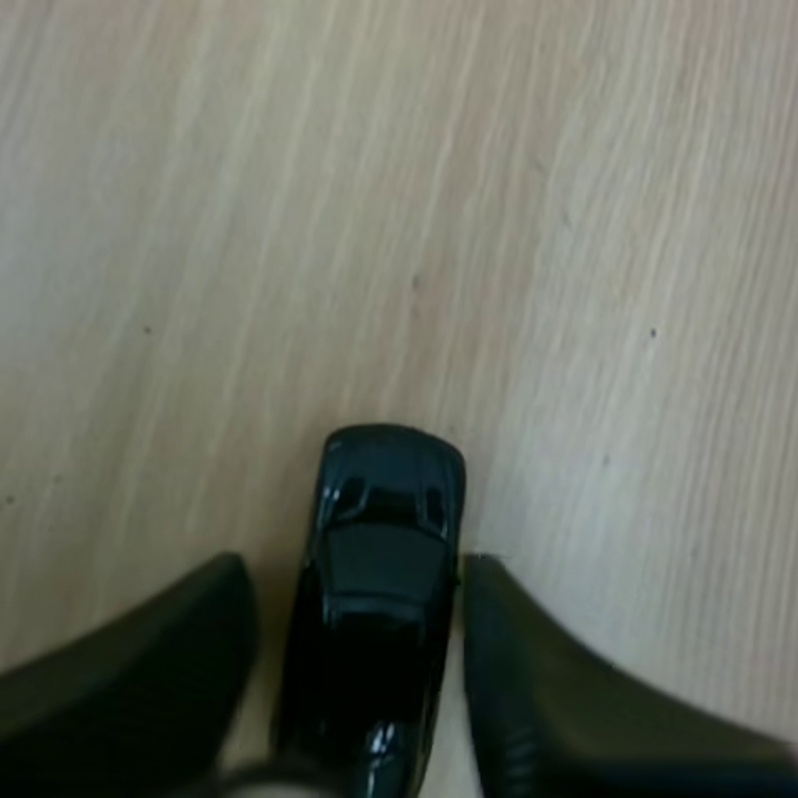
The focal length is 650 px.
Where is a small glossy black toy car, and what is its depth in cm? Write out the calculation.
Location: (376, 582)
Opposite edges: (296, 597), (448, 623)
Apparent size = sqrt((448 - 296)^2 + (623 - 597)^2) = 154 px
Actual size ≈ 2.7 cm
Distance from the camera = focal length * actual size / apparent size = 650 * 2.7 / 154 = 11.4 cm
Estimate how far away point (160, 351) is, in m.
0.12
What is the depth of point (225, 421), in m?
0.12
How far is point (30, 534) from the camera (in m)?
0.12
